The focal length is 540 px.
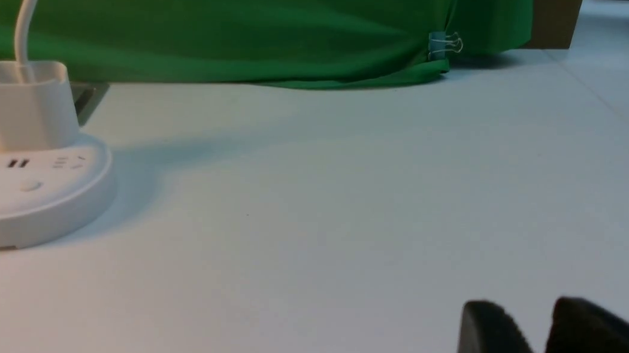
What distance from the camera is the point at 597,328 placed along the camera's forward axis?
94 millimetres

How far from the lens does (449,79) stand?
0.654m

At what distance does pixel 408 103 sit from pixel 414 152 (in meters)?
0.112

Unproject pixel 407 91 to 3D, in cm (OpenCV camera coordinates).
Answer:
(10.6, -9.6, 62.0)

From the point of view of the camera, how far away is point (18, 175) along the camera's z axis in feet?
1.320

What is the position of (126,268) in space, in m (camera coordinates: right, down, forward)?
(-0.124, 0.061, 0.360)

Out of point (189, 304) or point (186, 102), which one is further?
point (186, 102)

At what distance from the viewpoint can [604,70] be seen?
679 mm

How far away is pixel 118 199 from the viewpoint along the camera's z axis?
1.418 ft

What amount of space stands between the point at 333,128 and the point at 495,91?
0.690 feet

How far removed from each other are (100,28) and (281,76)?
200 mm

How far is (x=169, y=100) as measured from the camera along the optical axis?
1.958 ft

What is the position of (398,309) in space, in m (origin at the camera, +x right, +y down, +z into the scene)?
(0.051, 0.081, 0.328)

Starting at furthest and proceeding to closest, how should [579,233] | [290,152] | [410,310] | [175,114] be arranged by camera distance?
[175,114] → [290,152] → [579,233] → [410,310]

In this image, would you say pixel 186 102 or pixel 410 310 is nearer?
pixel 410 310

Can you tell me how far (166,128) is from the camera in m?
0.538

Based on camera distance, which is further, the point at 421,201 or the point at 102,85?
the point at 102,85

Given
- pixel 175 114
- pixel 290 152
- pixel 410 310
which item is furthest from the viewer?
pixel 175 114

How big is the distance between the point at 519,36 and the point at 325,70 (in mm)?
238

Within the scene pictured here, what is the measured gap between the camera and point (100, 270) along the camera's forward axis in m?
0.359

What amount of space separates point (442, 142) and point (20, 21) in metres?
0.364

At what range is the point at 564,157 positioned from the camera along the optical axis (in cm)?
49.2

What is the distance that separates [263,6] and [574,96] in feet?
1.182
